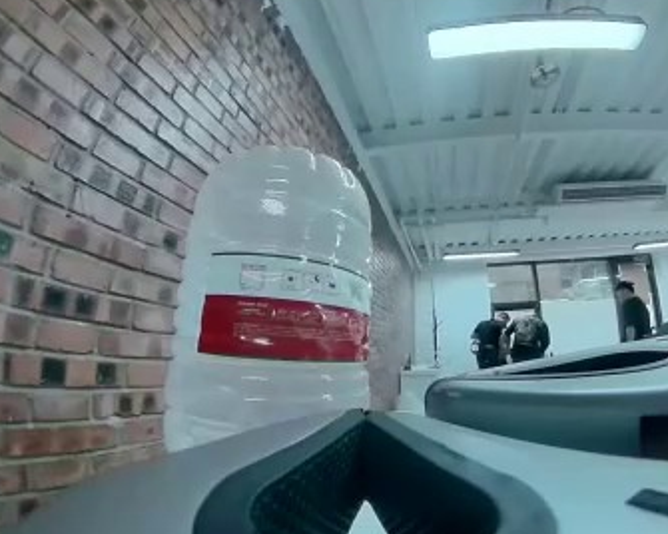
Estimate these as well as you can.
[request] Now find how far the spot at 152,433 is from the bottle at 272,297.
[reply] Just about 55.8 centimeters.
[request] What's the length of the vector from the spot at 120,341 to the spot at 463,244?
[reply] That's roughly 452.9 centimeters.
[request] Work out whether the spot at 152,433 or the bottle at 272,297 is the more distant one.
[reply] The spot at 152,433 is the farther one.
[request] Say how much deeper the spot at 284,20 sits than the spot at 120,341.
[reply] It's 60.6 centimeters farther away.
